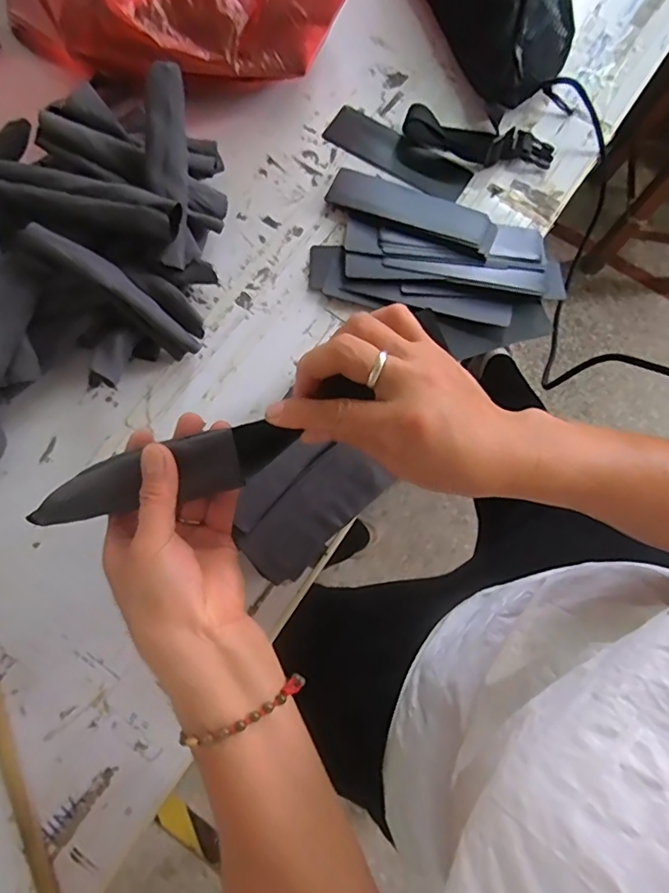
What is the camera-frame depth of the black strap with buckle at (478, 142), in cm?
53.4
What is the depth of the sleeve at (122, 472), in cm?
33.4
